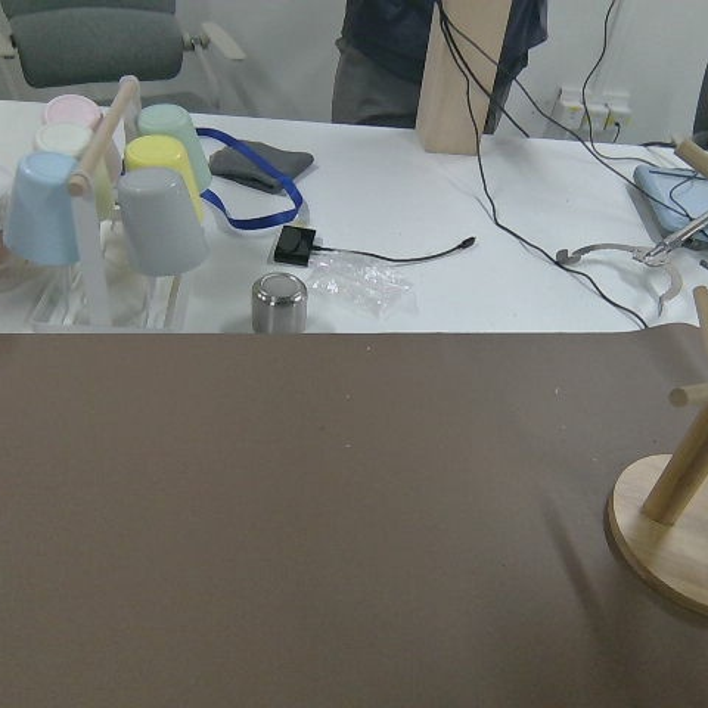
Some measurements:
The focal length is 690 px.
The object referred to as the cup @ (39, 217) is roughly 9.5 cm long.
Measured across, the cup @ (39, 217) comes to 5.6 cm.
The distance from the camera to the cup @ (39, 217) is 58.8 cm.
